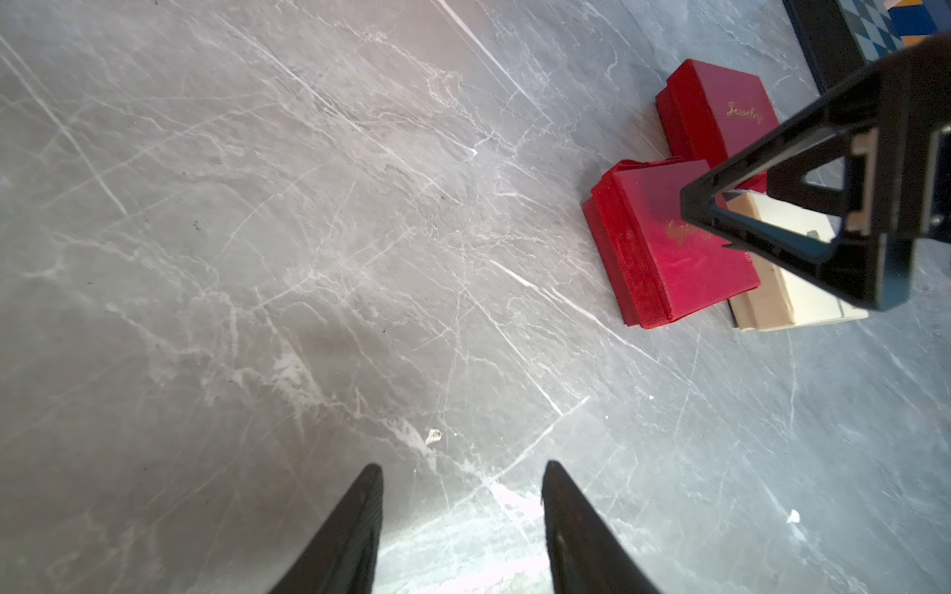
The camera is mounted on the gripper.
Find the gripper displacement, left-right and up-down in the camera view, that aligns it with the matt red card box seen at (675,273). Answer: 11.6 centimeters to the right, 1.3 centimeters up
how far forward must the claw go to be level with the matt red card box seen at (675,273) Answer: approx. 10.6 centimeters
